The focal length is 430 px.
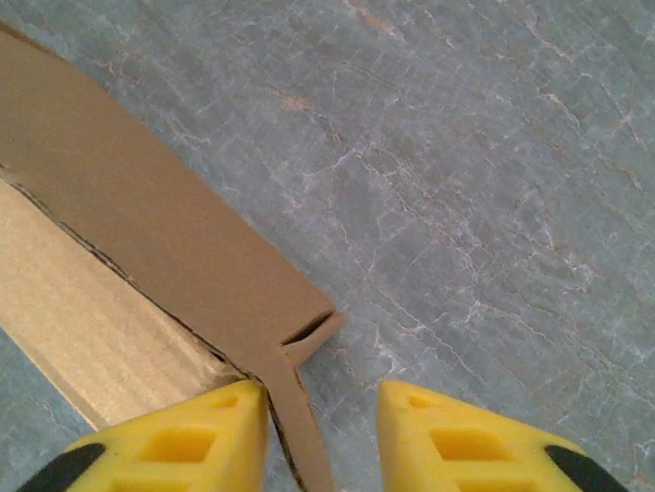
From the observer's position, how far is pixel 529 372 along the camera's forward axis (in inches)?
11.64

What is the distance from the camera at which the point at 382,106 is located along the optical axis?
0.335 m

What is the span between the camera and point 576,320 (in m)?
0.304

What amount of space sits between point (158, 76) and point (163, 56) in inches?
0.76

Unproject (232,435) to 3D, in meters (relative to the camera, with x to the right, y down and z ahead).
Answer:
(-0.015, 0.030, 0.068)

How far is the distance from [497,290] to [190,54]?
0.301 metres

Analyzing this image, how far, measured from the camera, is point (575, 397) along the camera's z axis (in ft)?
0.962

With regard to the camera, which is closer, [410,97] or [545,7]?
[410,97]

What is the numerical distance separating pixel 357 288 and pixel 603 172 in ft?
0.701

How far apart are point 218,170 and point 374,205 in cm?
12.1

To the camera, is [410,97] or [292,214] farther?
[410,97]

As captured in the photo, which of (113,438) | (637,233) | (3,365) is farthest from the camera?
(637,233)

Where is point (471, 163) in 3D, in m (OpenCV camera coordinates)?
(0.111, -0.063, 0.327)

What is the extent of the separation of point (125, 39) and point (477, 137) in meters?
0.295

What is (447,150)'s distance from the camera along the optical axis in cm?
32.9

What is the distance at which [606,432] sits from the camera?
289mm

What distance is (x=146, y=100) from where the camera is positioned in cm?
33.1

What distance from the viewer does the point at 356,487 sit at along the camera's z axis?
27.7 centimetres

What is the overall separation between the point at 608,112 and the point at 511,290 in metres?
0.171

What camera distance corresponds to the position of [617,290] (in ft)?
1.017

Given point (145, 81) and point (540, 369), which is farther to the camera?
point (145, 81)

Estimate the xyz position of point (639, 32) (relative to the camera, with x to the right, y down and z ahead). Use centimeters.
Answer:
(26.4, -18.1, 35.8)

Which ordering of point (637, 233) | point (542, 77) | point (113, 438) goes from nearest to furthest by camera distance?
point (113, 438), point (637, 233), point (542, 77)
